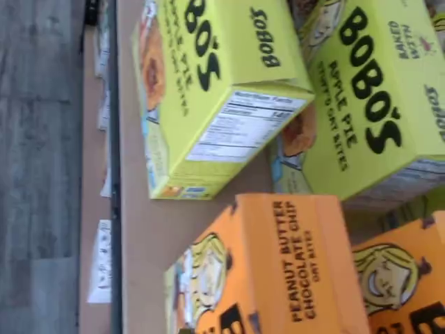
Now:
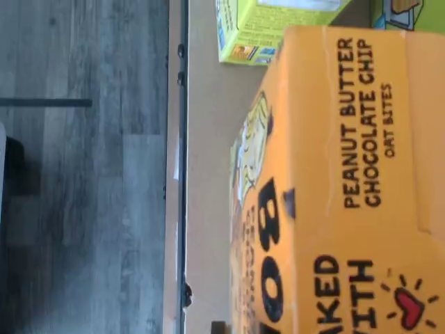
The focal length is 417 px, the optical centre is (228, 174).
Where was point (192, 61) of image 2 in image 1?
[126, 199]
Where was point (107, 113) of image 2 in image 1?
[14, 239]
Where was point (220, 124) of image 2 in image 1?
[154, 253]
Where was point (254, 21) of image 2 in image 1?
[182, 170]
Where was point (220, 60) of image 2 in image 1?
[151, 197]
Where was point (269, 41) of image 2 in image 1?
[193, 183]
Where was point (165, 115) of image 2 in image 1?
[78, 236]
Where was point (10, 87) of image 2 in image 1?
out of view
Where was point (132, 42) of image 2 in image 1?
[43, 166]
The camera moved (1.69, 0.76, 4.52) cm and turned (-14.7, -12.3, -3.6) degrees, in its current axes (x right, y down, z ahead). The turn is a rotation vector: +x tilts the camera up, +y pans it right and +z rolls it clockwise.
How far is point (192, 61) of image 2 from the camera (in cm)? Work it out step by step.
Same point in image 1: (126, 199)
Lens distortion: small
Without the rotation = (126, 199) rotated by (14.7, 12.3, 3.6) degrees = (219, 88)
Parallax in x = 219 - 192 = 27 px
Pixels from centre = 219 - 228 = -9 px
Depth = (focal length * move right - pixels from centre * move ahead) / parallax = (417 * 1.69 - (-9) * 4.52) / 27 = (704.73 - (-40.68)) / 27 = 745.41 / 27 = 27.6 cm
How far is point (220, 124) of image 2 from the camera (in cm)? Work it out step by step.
Same point in image 1: (154, 253)
Lens distortion: small
Without the rotation = (154, 253) rotated by (14.7, 12.3, 3.6) degrees = (244, 142)
Parallax in x = 244 - 220 = 24 px
Pixels from centre = 244 - 228 = 16 px
Depth = (focal length * move right - pixels from centre * move ahead) / parallax = (417 * 1.69 - 16 * 4.52) / 24 = (704.73 - 72.32) / 24 = 632.41 / 24 = 26.4 cm
